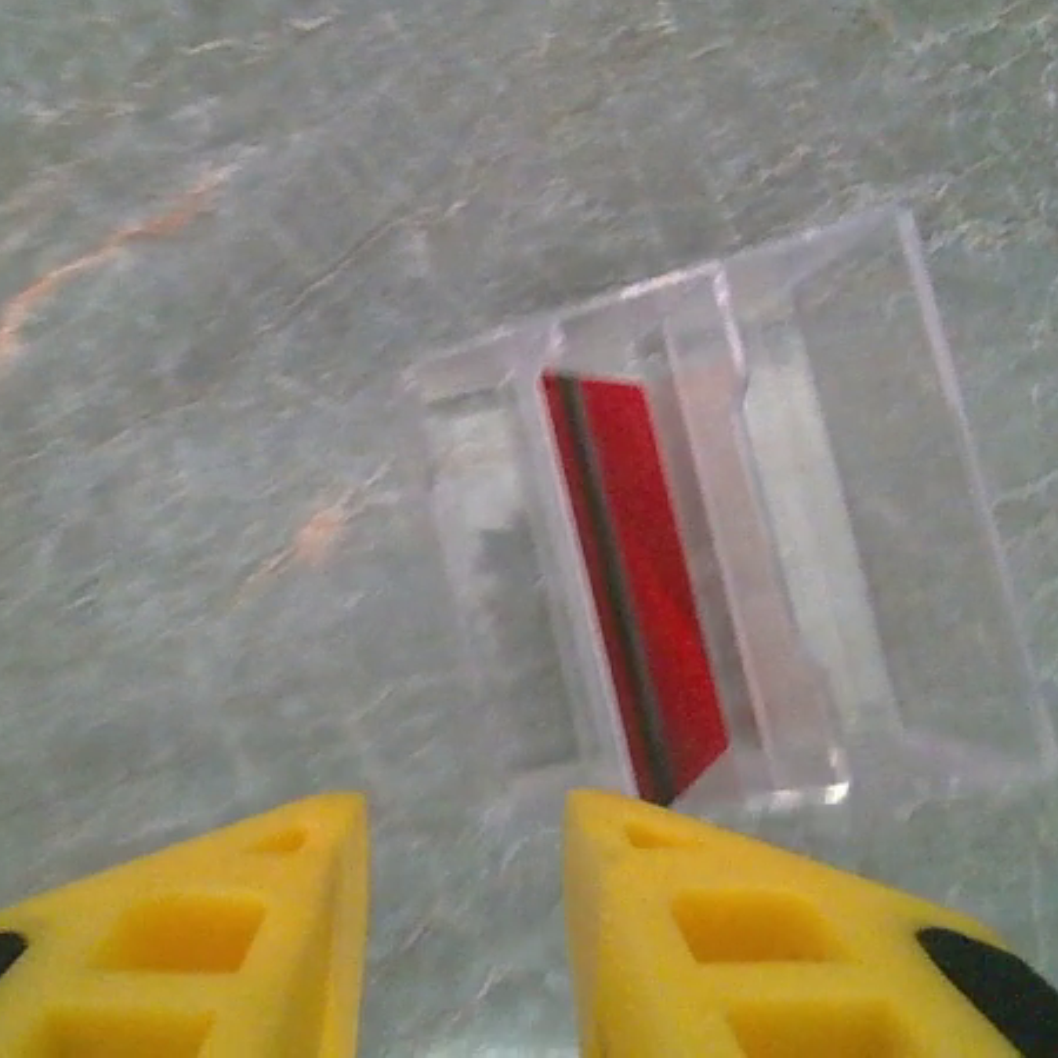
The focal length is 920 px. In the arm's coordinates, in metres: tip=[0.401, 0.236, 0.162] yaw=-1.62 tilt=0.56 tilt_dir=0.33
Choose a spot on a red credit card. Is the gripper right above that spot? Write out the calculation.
Red credit card: pixel (640, 577)
Spot straight below the gripper: (592, 661)
Error right in the picture ≈ 0.014 m
Error up in the picture ≈ 0.023 m
Picture right, in the arm's axes = (cos(yaw), sin(yaw)) = (cos(-1.62), sin(-1.62)) = (-0.049, -0.999)
Picture up, in the arm's axes = (-sin(yaw), cos(yaw)) = (0.999, -0.049)
Move = error right × picture right + error up × picture up = 0.014 × (-0.049, -0.999) + 0.023 × (0.999, -0.049) = (0.022, -0.015) m
New position = tip + move = (0.401, 0.236) + (0.022, -0.015) = (0.423, 0.221) m
Length of the move = √(0.022² + (-0.015)²) = 0.027 m
Lined up (within 0.02 m)? 0.027 ≥ 0.02, so no
